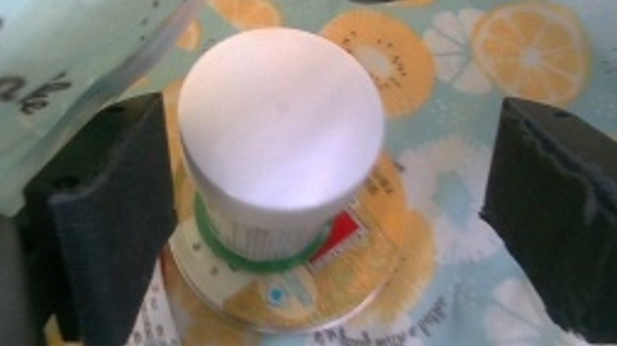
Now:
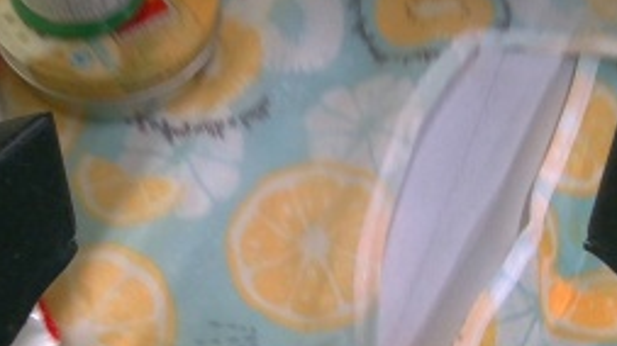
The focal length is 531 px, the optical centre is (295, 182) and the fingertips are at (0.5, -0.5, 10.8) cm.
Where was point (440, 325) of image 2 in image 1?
out of view
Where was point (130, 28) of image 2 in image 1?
[322, 255]
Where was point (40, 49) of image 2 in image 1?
[234, 287]
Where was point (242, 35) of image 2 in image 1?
[414, 228]
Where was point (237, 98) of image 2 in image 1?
[416, 303]
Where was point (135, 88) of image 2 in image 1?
[327, 318]
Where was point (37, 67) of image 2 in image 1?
[232, 305]
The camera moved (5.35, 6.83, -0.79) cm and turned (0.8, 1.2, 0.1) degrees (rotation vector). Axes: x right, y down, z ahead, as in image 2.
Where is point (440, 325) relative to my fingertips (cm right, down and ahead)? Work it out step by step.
Match in image 1: out of view, so can't triangulate
Depth ≈ 15.8 cm
Right of the camera = (x - centre x) × depth / focal length = (440 - 295) × 15.8 / 531 = 4.3 cm
Down from the camera = (y - centre y) × depth / focal length = (325 - 182) × 15.8 / 531 = 4.3 cm
Offset = (right, down, depth) - fingertips = (4.3, 4.3, 15.8) - (0.5, -0.5, 10.8) = (3.8, 4.8, 5.0) cm
If I closed now, would that point be between the fingertips? no
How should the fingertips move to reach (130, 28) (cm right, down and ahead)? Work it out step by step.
Match in image 1: (322, 255)
Lens distortion: small
With the camera's turn undone = (322, 255) rotated by (-0.8, -1.2, -0.1) degrees = (311, 262)
Disparity in y = 262 - 28 = 234 px
Pixels from centre = 262 - 182 = 80 px
Depth = (focal length × move down - pixels from centre × move ahead) / disparity = (531 × 6.83 - 80 × (-0.79)) / 234 = (3626.73 - (-63.2)) / 234 = 3689.93 / 234 = 15.8 cm
Right of the camera = (x - centre x) × depth / focal length = (130 - 295) × 15.8 / 531 = -4.9 cm
Down from the camera = (y - centre y) × depth / focal length = (28 - 182) × 15.8 / 531 = -4.6 cm
Offset = (right, down, depth) - fingertips = (-4.9, -4.6, 15.8) - (0.5, -0.5, 10.8) = (-5.4, -4.1, 5.0) cm
If I closed now, would that point be between the fingertips? no
